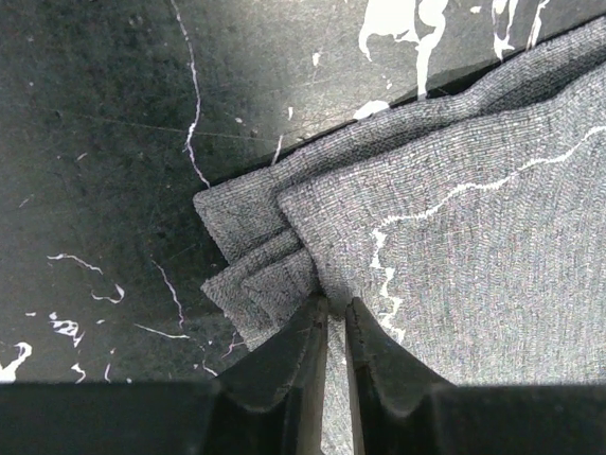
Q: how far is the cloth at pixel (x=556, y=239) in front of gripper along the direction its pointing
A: 0.025 m
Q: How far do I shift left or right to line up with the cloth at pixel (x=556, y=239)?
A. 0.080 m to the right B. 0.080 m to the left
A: A
